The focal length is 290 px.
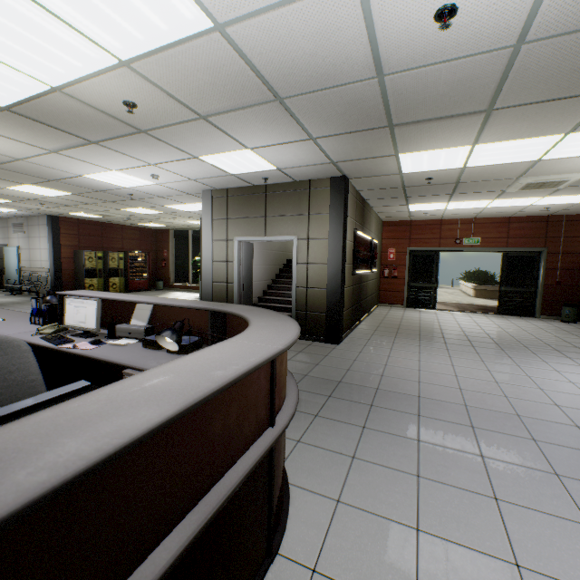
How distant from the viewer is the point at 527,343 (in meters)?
6.23

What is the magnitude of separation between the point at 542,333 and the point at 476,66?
7336mm

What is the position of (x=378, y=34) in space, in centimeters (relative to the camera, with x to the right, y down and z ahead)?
(65, -186, 212)

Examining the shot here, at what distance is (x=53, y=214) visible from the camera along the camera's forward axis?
11.3 meters

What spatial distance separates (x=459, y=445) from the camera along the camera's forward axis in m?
2.64

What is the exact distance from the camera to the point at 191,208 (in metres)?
9.41

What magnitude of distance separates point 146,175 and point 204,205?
1420mm

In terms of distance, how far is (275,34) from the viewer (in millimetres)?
2139

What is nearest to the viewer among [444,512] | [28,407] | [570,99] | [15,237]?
[28,407]

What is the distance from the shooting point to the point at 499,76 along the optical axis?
2.55 metres

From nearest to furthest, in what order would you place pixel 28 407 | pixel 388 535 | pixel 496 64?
1. pixel 28 407
2. pixel 388 535
3. pixel 496 64

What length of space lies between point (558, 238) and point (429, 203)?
493 centimetres

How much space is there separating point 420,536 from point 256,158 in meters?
4.84

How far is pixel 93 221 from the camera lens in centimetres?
1297

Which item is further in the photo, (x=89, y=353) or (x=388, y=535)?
(x=89, y=353)

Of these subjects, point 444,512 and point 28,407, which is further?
point 444,512

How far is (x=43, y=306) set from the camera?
11.6ft

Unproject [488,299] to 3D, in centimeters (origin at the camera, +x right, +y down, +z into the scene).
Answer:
(1362, 65, 1995)

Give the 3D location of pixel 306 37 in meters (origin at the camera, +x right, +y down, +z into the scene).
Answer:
(0.12, -1.88, 2.16)

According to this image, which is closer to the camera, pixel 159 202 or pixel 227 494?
pixel 227 494

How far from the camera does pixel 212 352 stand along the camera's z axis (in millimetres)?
1318

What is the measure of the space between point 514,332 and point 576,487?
6279mm

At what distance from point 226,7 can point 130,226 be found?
48.7 feet
